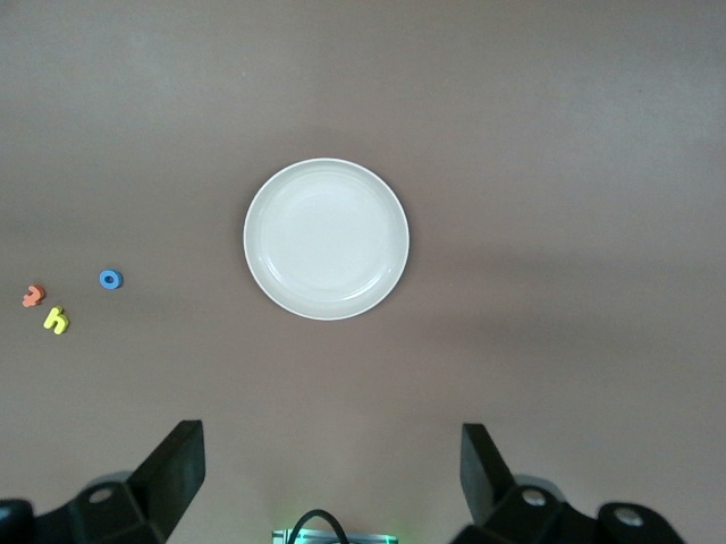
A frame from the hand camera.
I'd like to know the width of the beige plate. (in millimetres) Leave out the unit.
201

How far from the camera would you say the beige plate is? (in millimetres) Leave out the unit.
549

